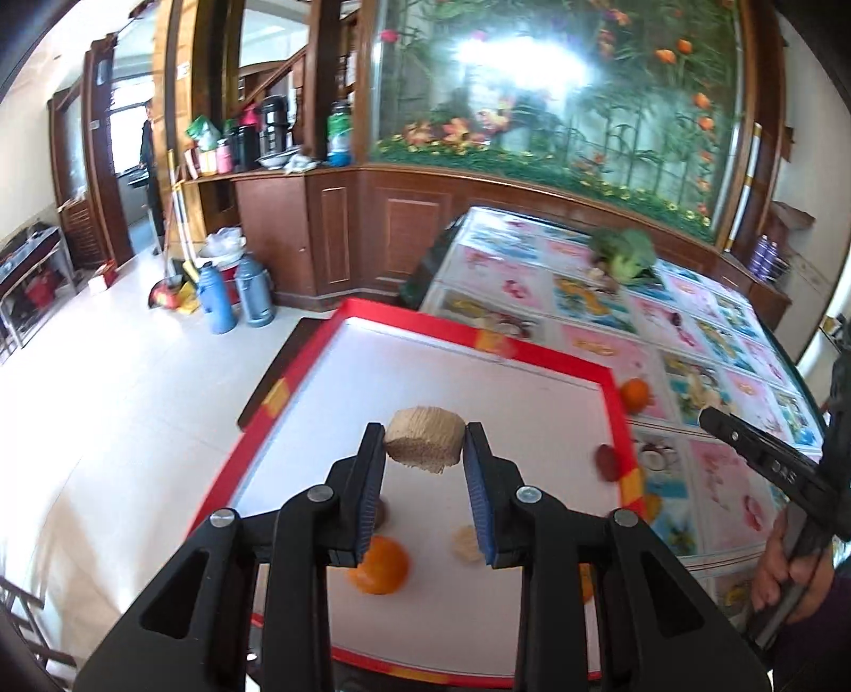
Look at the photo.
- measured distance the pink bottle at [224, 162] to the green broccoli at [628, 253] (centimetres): 165.7
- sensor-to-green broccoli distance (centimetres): 45.4
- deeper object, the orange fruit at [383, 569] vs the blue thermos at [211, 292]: blue thermos
